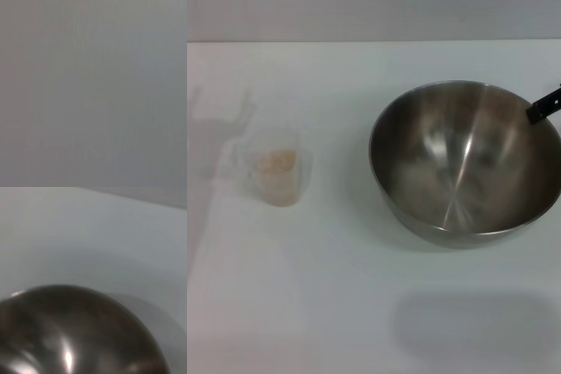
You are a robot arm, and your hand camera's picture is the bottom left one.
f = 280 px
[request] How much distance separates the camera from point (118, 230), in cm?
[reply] 39.0 cm
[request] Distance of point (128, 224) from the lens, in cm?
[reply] 39.2 cm
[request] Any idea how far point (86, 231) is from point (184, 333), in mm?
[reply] 194 mm
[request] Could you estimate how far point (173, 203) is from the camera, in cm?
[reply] 39.2 cm
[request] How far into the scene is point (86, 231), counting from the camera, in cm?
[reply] 39.9 cm
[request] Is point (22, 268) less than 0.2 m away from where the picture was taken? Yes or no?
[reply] no
